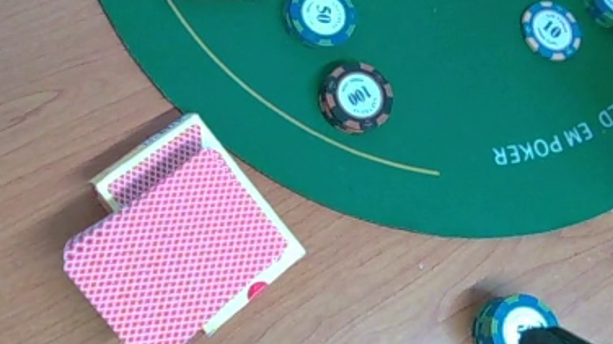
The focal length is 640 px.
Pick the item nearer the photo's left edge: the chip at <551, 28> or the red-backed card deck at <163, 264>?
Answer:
the red-backed card deck
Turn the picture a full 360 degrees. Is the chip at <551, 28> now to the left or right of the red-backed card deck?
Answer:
right
